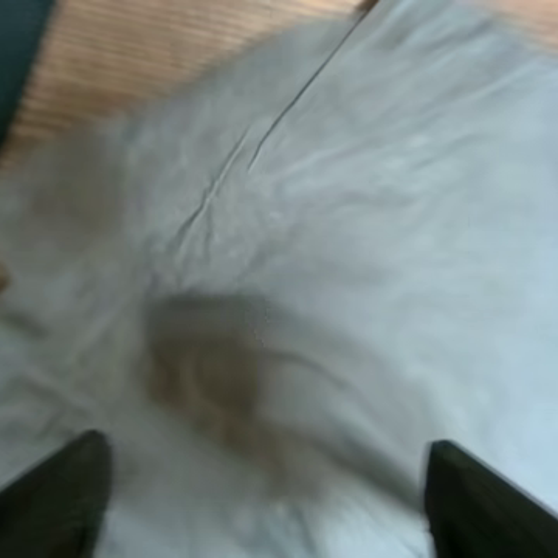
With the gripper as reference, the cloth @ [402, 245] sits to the right.
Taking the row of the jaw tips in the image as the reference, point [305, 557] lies below it.
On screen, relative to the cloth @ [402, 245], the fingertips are lower.
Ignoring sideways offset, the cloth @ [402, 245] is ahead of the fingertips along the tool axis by 10.8 centimetres.
